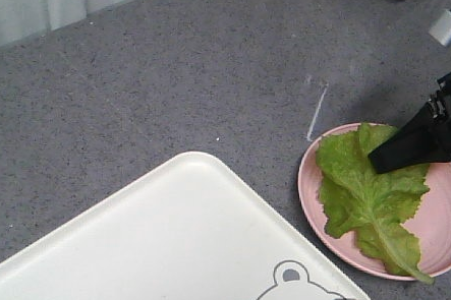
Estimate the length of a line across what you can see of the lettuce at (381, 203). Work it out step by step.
True size ≈ 10.2 cm
Edge pixels: (323, 206), (420, 202)
Size in pixels = sqrt((420 - 323)^2 + (206 - 202)^2) = 97 px
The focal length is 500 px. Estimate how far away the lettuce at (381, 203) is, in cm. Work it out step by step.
Depth = focal length * true size / size in pixels = 500 * 10.2 / 97 = 52.6 cm
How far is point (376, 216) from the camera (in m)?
0.506
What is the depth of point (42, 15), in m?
0.567
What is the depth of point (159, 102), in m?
0.558
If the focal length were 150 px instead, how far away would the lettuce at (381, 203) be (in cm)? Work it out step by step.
Depth = focal length * true size / size in pixels = 150 * 10.2 / 97 = 15.8 cm
